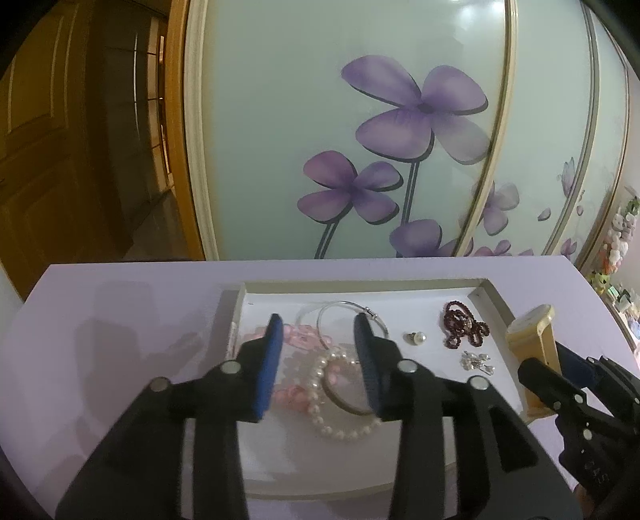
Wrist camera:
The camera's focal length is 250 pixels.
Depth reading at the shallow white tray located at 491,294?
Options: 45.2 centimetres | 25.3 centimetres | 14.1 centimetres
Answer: 25.3 centimetres
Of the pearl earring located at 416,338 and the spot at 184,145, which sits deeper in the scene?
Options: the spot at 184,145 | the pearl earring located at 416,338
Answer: the spot at 184,145
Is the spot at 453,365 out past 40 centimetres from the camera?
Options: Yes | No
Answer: No
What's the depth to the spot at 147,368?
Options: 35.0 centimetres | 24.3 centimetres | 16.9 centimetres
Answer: 16.9 centimetres
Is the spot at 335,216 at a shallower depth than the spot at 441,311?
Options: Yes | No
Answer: No
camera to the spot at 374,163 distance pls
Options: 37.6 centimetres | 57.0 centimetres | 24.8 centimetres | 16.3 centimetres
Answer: 57.0 centimetres
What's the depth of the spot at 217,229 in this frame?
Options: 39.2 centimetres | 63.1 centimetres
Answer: 63.1 centimetres
